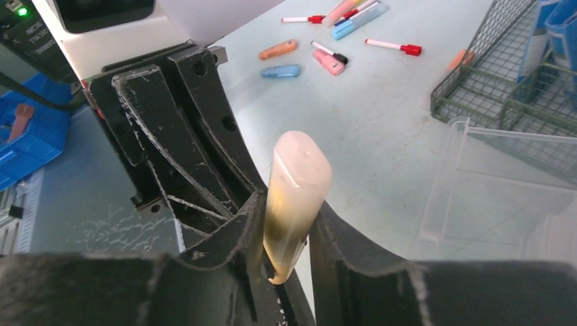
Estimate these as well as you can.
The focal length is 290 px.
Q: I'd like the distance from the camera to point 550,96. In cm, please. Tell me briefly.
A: Seen from the camera, point 550,96 lies at a depth of 35.3 cm.
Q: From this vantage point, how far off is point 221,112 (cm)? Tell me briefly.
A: Point 221,112 is at a depth of 16.1 cm.
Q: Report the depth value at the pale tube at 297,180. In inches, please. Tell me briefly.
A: From the lens, the pale tube at 297,180 is about 3.6 in away.
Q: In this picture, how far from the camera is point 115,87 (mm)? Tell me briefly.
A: The camera is separated from point 115,87 by 133 mm.
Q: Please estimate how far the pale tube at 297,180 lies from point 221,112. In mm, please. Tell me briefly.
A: The distance of the pale tube at 297,180 from point 221,112 is about 87 mm.
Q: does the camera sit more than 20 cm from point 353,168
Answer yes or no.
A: Yes.
